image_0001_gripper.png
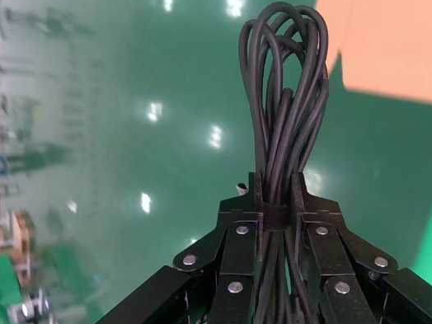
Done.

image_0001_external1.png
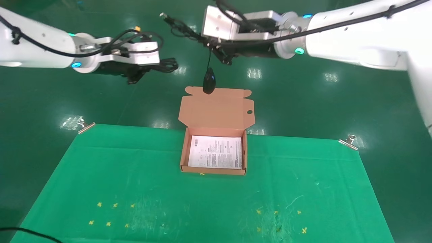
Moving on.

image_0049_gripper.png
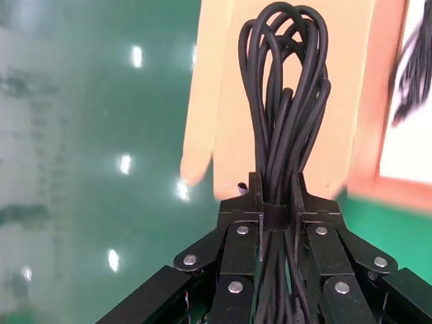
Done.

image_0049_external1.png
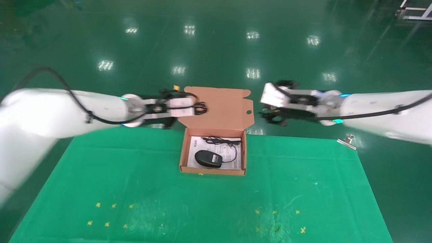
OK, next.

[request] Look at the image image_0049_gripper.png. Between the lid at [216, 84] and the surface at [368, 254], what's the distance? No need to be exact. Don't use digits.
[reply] thirty-seven centimetres
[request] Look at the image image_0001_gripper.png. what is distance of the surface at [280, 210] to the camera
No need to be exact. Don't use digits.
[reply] fifteen centimetres
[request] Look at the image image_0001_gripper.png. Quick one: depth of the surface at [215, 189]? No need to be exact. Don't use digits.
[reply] seventy-seven centimetres
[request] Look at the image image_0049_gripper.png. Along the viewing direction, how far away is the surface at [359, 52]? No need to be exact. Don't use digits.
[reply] thirty-two centimetres
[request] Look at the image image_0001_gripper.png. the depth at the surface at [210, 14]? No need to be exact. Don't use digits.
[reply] seventy-two centimetres
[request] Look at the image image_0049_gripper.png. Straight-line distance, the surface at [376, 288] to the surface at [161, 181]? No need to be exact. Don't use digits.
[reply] fifty-one centimetres
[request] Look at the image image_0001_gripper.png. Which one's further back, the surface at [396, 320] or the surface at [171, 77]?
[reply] the surface at [171, 77]
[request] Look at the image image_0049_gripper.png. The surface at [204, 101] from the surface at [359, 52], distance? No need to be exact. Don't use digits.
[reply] twenty-one centimetres
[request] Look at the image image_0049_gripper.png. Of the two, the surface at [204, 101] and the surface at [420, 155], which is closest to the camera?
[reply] the surface at [420, 155]
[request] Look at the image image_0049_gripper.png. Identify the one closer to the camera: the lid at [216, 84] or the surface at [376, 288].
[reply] the surface at [376, 288]
